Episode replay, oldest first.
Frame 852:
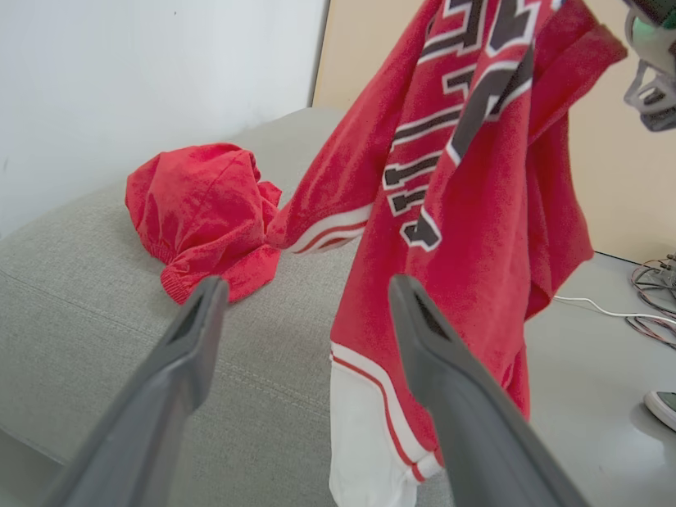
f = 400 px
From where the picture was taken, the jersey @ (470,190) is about 18.1 cm away.
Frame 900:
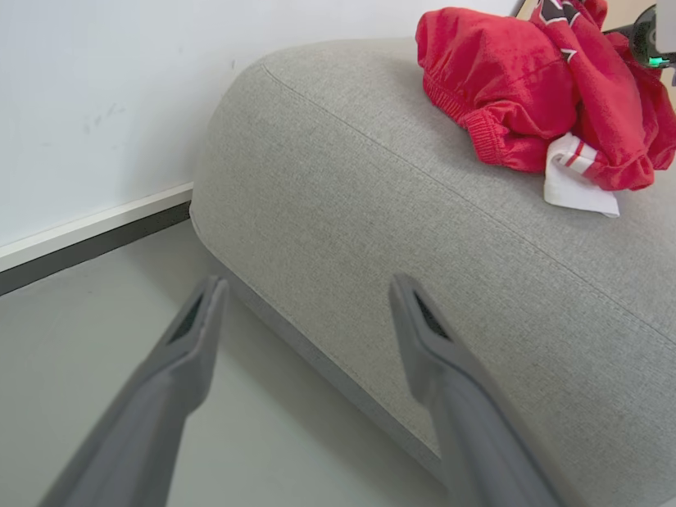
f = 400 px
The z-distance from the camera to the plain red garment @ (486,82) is 33.9 cm.
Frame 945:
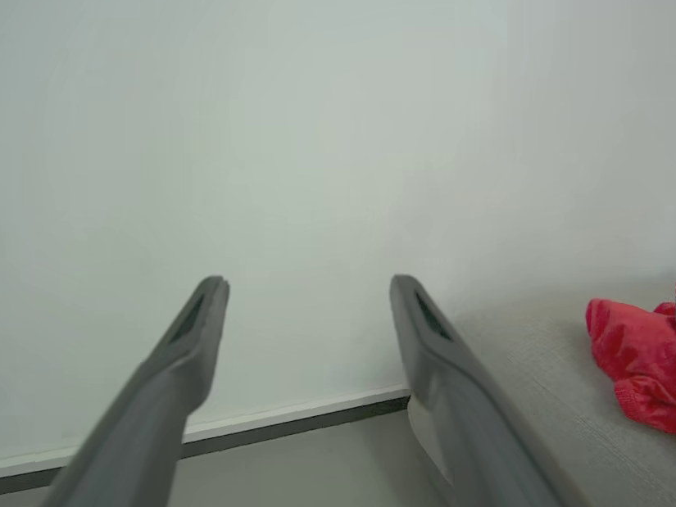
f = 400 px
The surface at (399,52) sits 54.0 cm from the camera.
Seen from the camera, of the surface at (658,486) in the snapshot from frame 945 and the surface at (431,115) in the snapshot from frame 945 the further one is the surface at (431,115) in the snapshot from frame 945.
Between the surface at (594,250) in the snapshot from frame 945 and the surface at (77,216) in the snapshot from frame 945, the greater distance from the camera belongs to the surface at (594,250) in the snapshot from frame 945.
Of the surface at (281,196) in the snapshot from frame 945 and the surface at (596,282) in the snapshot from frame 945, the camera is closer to the surface at (281,196) in the snapshot from frame 945.
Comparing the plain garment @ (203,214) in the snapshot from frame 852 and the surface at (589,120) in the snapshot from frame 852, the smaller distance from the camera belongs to the plain garment @ (203,214) in the snapshot from frame 852.
